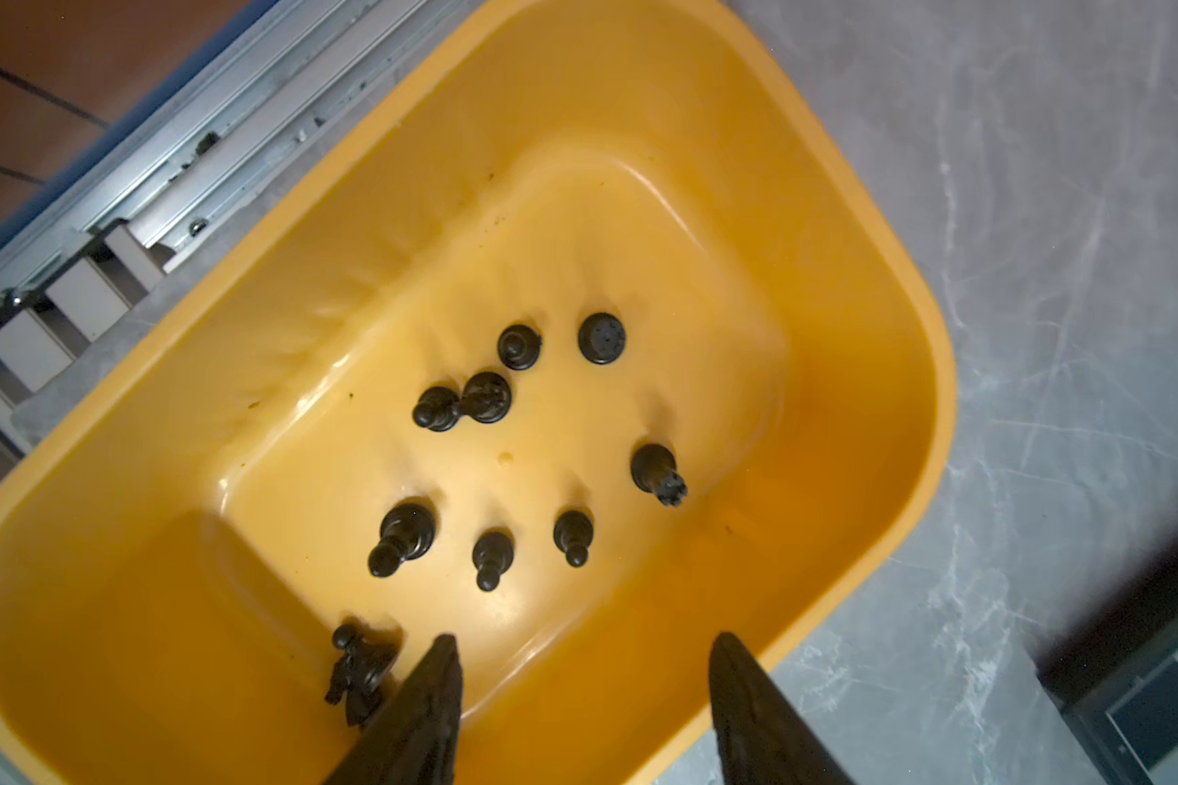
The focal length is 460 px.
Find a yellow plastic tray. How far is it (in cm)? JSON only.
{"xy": [601, 160], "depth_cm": 16.7}
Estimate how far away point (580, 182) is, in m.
0.17
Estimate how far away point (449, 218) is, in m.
0.16
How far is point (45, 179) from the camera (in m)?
0.18
